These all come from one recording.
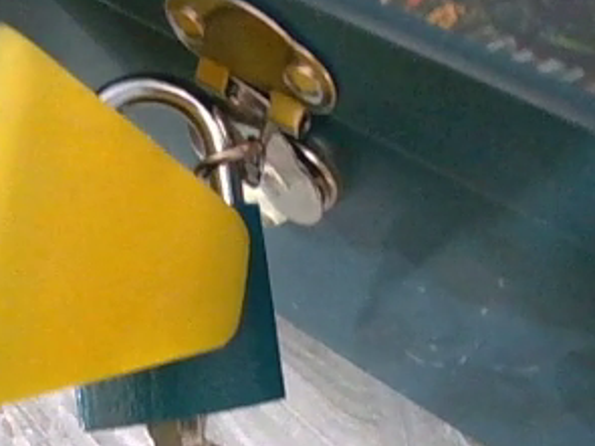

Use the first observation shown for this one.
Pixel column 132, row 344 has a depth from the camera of 78 mm.
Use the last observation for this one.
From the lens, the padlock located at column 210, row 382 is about 92 mm away.
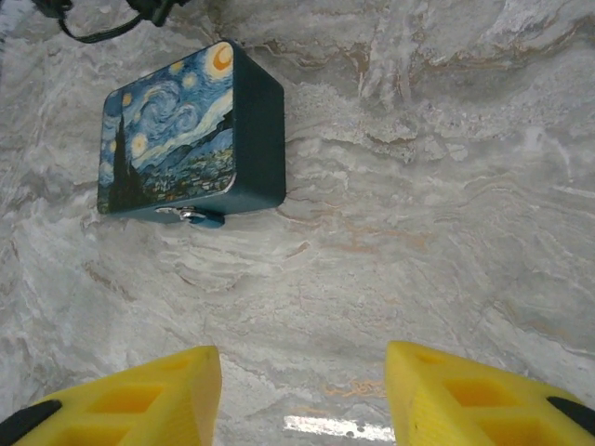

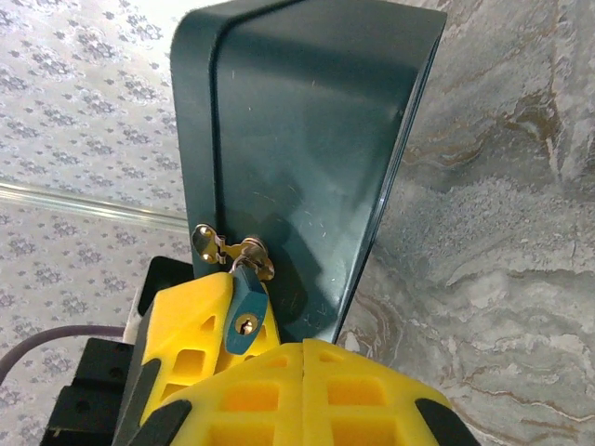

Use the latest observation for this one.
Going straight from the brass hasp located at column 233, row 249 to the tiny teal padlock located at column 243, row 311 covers 34 mm.
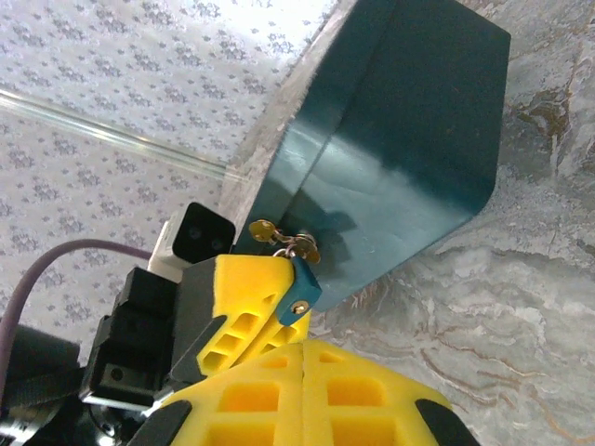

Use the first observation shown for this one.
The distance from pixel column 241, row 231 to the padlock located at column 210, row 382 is 18 mm.
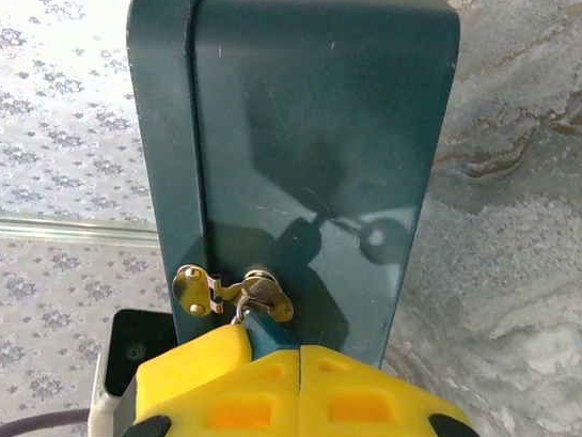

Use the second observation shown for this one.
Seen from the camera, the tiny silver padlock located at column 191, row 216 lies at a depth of 338 mm.
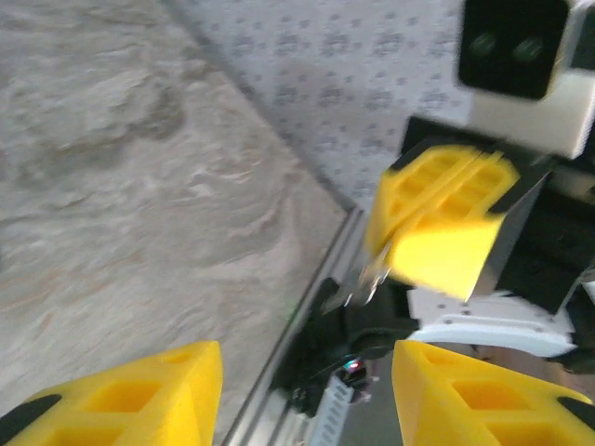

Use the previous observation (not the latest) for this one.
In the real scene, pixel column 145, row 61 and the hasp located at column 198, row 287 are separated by 69 mm, point to point.
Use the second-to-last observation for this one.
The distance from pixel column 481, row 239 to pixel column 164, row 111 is 153 mm.
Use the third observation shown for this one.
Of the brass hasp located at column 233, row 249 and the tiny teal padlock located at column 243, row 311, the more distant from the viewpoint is the brass hasp.
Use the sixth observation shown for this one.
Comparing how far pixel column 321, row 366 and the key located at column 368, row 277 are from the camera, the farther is pixel column 321, row 366.
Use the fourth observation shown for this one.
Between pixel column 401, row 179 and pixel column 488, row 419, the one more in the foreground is pixel column 401, row 179.
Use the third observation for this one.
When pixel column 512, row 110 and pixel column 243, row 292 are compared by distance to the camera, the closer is pixel column 243, row 292.
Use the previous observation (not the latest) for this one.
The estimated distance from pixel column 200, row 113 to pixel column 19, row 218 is 857 mm.
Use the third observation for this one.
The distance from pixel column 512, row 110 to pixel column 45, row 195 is 938 mm.
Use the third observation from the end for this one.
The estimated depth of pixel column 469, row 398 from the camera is 184 mm.
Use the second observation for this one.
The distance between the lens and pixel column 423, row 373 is 73 mm.
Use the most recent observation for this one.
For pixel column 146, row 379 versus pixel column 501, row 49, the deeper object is pixel column 501, row 49.
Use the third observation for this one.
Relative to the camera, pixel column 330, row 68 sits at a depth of 101 mm.
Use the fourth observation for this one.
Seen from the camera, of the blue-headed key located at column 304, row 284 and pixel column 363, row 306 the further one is pixel column 363, row 306.
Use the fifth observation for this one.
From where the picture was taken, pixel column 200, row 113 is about 105 mm away.
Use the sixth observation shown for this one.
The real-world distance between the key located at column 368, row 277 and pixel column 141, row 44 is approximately 548 mm.
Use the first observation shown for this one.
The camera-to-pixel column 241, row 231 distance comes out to 93 mm.
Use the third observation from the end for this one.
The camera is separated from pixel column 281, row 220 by 176 mm.
